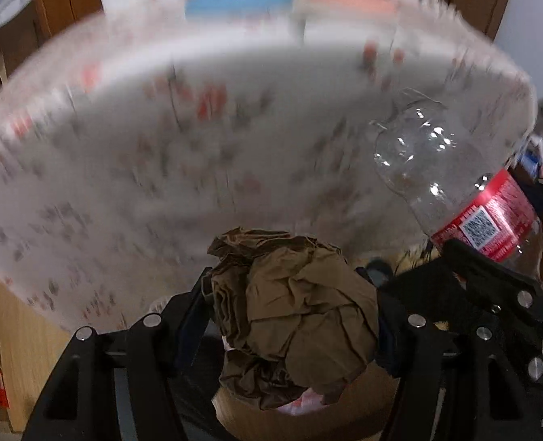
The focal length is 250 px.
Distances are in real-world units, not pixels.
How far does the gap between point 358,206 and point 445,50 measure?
0.251 m

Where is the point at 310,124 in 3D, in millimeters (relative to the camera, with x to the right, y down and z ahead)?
(29, -72, 174)

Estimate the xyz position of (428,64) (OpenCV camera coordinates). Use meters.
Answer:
(0.122, -0.121, 0.136)

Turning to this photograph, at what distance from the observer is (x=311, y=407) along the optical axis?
1.212 ft

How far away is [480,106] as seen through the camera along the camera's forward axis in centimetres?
19.3

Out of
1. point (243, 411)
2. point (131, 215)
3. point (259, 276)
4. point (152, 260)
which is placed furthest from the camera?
point (243, 411)

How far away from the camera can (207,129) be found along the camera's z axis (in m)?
0.153

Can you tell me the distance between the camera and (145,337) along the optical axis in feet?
0.215

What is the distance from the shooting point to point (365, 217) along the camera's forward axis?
1.295ft

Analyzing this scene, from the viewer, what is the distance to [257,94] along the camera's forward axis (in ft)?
0.457

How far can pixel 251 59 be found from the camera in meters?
0.118

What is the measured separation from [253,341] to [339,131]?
0.576ft

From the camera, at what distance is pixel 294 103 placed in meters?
0.153

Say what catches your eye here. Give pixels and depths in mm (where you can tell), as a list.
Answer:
- open cardboard box (325, 425)
- bottle (483, 217): 78 mm
- white patterned cloth (143, 152): 153 mm
- crumpled brown paper ball (296, 306): 72 mm

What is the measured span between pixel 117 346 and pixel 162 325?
20 mm

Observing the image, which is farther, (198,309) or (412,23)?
(412,23)

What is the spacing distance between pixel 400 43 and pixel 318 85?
7.3 cm

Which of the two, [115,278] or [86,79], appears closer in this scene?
[86,79]
